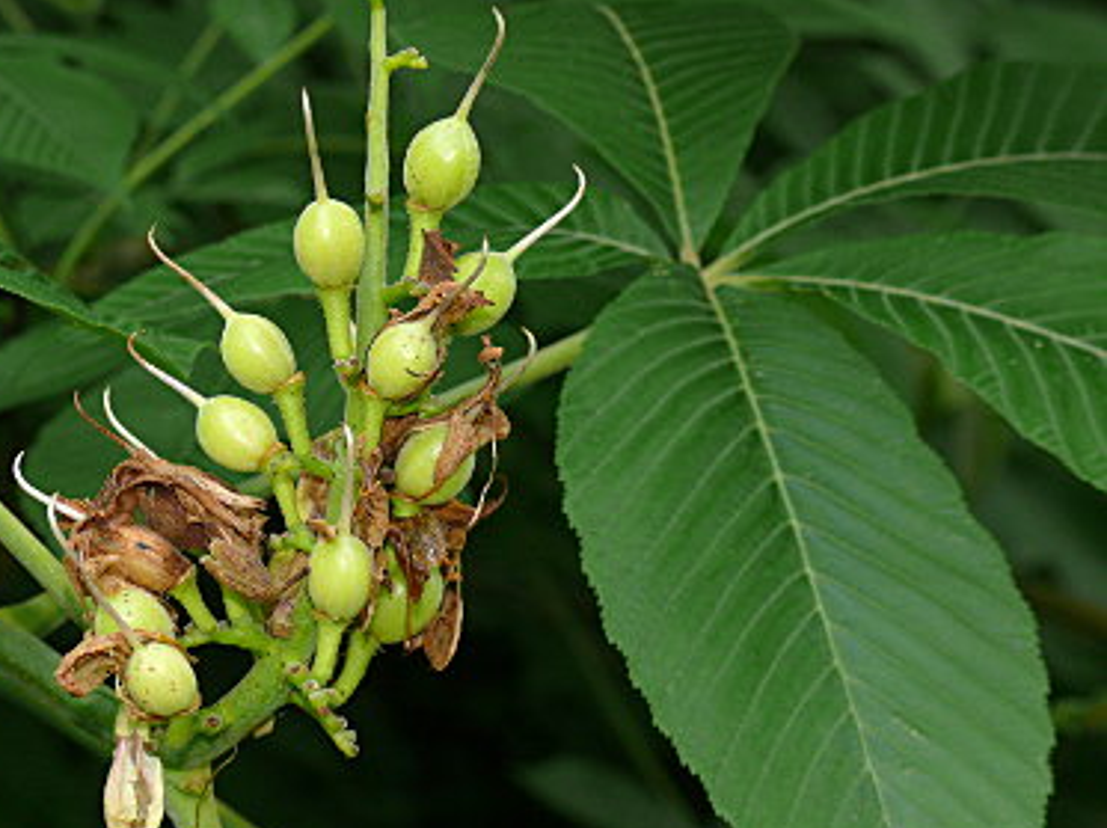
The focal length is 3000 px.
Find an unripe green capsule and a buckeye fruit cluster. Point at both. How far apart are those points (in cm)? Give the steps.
Unripe green capsule: at (449, 146), depth: about 49.1 cm
Buckeye fruit cluster: at (319, 485), depth: about 48.5 cm
Gap in the image plane: about 5.9 cm
Depth gap = 49.1 - 48.5 = 0.6 cm
Distance = sqrt(gap in the image plane^2 + depth gap^2) = sqrt(5.9^2 + 0.6^2) = 5.9 cm
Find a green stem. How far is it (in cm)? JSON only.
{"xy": [375, 182], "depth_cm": 47.0}
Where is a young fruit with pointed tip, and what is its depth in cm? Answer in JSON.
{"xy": [327, 250], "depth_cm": 47.9}
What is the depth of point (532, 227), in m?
0.59
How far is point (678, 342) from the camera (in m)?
0.56
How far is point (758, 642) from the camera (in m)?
0.51
